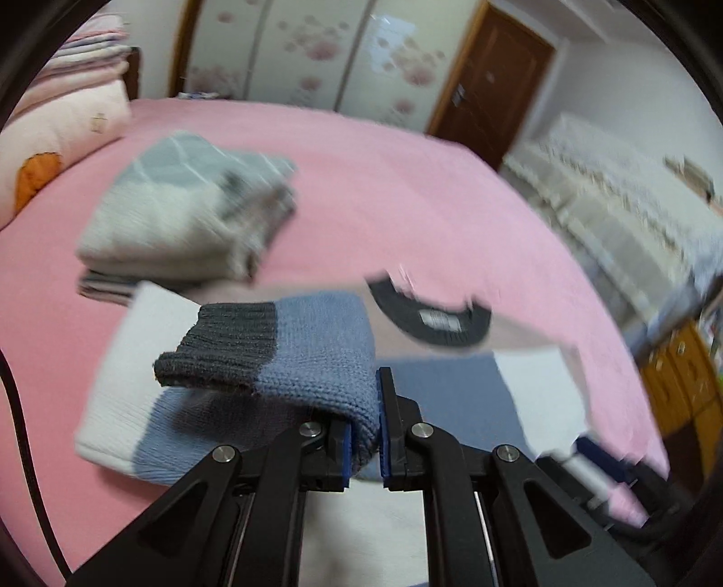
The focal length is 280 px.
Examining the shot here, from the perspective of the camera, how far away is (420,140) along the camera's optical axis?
1.123m

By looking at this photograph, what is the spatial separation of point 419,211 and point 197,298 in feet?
1.398

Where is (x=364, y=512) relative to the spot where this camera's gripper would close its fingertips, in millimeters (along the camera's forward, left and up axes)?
(27, -3, -111)

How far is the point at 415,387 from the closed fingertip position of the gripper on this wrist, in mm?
118

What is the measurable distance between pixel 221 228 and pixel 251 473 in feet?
0.632

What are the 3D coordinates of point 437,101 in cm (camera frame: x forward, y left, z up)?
(159.3, -57.0, 151.4)

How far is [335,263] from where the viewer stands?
1.118 feet

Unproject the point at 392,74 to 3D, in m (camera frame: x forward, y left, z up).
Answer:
(1.448, -0.229, 1.635)

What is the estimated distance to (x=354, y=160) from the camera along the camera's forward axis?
2.125ft

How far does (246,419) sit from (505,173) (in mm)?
2125

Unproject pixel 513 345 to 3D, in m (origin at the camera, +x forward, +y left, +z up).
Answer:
(0.314, -0.194, -0.050)

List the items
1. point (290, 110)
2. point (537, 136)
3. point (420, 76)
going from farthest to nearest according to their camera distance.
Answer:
1. point (537, 136)
2. point (420, 76)
3. point (290, 110)

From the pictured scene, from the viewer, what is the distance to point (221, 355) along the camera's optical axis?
0.301ft

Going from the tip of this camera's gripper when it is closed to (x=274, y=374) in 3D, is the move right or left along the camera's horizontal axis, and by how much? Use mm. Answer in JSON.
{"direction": "left", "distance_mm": 28}

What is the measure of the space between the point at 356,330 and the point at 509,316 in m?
0.320

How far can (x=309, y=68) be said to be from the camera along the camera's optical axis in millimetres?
1397

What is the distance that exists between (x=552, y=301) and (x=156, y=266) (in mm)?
596

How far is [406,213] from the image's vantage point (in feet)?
1.593

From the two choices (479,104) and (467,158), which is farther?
(479,104)

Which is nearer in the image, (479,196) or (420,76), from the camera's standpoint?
(479,196)

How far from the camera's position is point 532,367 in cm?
29.5

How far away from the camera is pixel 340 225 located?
0.403 m

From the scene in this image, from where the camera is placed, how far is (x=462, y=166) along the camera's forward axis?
96.1 centimetres

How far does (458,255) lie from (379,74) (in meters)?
1.854

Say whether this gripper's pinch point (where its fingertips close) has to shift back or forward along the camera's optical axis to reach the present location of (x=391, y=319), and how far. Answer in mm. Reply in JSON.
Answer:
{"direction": "forward", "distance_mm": 152}

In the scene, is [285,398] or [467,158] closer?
[285,398]

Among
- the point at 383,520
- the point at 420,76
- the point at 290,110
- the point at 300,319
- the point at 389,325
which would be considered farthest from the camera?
the point at 420,76
